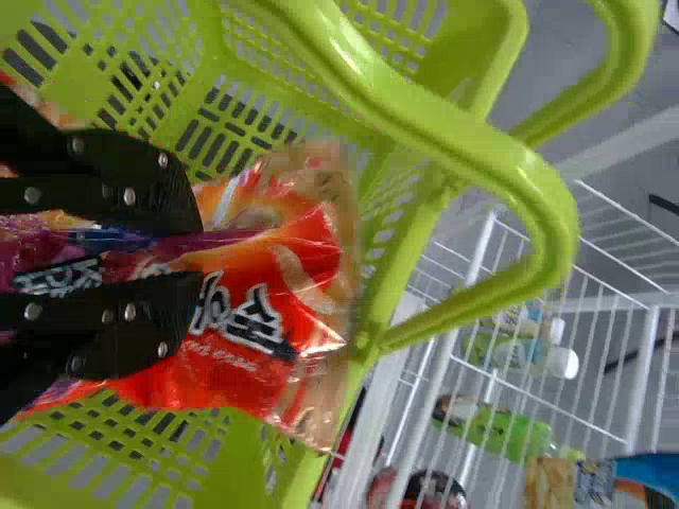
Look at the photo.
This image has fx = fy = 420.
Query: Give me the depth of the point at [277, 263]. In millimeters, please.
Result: 183 millimetres
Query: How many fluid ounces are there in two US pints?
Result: Two US pints equal 32 US fluid ounces.
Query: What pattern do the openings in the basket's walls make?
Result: The basket's walls are covered with rows of slots and small rectangular holes that form a grid-like lattice.
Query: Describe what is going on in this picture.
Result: A black gripper is holding a shiny, mostly red and orange package at a bright green plastic basket. Beside the basket is a white wire rack with bottles and other packaged items on it.
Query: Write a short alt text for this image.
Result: Gripper holding a red package over a green basket
